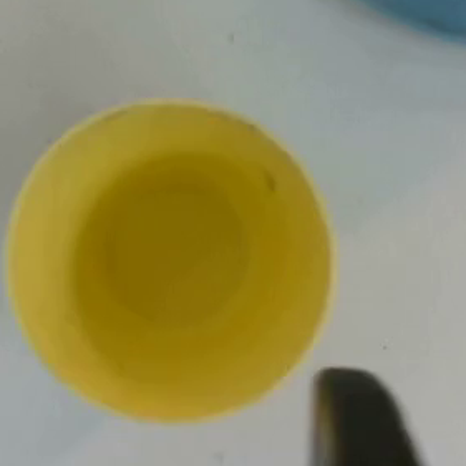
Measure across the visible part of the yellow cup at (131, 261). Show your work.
Real size ≈ 8.0 cm
Edges: (7, 261), (332, 261)
Size in the image = 332 - 7 = 325 px
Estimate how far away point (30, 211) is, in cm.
24.6
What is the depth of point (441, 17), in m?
0.314
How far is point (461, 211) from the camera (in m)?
0.316
